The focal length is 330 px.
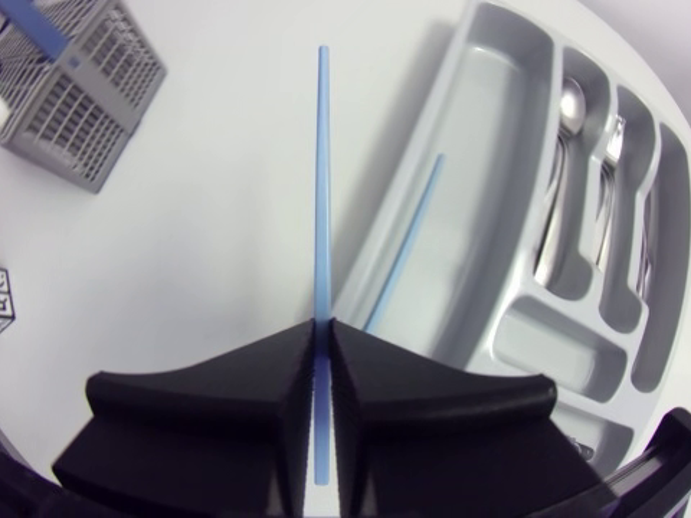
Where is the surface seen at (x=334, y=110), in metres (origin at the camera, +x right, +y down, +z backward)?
(-0.007, -0.117, -0.239)

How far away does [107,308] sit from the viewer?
0.211m

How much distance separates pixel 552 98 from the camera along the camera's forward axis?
0.600ft

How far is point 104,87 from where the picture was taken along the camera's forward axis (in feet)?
0.578

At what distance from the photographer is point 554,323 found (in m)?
0.185

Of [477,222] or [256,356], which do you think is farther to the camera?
[477,222]

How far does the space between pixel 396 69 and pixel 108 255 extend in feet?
0.955

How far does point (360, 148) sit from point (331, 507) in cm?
26.7

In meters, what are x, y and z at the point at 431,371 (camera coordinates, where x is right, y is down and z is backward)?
(0.016, 0.021, -0.058)

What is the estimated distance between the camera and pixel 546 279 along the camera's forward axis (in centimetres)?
21.2

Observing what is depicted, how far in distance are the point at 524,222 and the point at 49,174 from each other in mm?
430

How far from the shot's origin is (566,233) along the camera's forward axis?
0.703ft

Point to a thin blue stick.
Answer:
(321, 187)

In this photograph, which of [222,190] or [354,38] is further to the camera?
[354,38]

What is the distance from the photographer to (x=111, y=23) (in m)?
0.151

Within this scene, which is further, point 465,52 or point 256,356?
point 465,52

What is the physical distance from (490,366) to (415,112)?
0.193m

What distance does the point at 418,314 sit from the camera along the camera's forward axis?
8.36 inches

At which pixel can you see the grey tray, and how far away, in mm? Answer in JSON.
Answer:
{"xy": [498, 171], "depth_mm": 231}
